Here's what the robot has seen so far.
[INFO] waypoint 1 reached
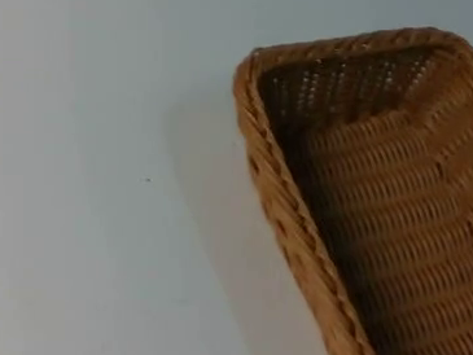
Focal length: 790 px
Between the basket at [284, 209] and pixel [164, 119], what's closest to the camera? The basket at [284, 209]
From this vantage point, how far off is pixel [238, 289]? 48.9 cm
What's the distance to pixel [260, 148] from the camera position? 46.9 cm
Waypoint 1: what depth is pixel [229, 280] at 49.1 cm
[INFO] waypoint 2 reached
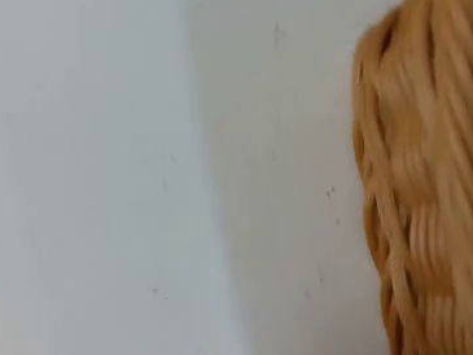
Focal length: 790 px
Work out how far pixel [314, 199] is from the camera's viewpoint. 23.8 cm
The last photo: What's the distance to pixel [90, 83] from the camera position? 20.3 cm
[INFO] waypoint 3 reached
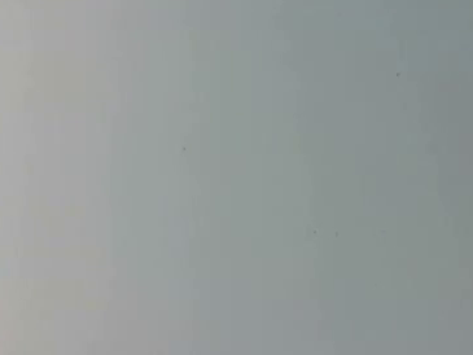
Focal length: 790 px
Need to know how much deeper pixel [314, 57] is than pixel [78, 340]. 19.2 cm
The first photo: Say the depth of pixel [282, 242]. 50.1 cm
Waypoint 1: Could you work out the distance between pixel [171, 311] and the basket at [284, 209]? 9.0 cm
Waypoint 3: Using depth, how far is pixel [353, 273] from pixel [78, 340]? 17.0 cm
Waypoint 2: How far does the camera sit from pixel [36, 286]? 19.3 cm
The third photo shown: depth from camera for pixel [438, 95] 61.7 cm
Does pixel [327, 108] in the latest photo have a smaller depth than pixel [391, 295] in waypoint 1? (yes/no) No
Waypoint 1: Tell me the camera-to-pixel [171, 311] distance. 46.8 cm
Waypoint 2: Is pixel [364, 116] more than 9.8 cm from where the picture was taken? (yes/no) Yes
